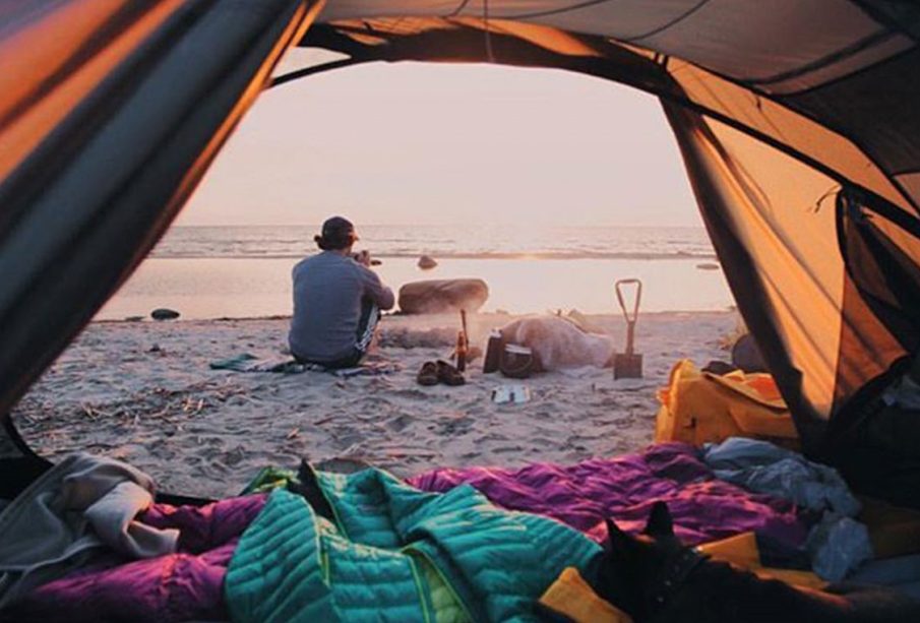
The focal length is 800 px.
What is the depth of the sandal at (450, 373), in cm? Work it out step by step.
Edges: (436, 376), (463, 376)
Actual size: about 19.6 cm
Apparent size = 463 - 436 = 27 px
Depth = focal length * actual size / apparent size = 800 * 19.6 / 27 = 580.7 cm
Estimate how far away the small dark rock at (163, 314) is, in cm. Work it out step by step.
Edges: (150, 314), (180, 314)
Actual size: about 42.4 cm
Apparent size = 180 - 150 = 30 px
Depth = focal length * actual size / apparent size = 800 * 42.4 / 30 = 1130.7 cm
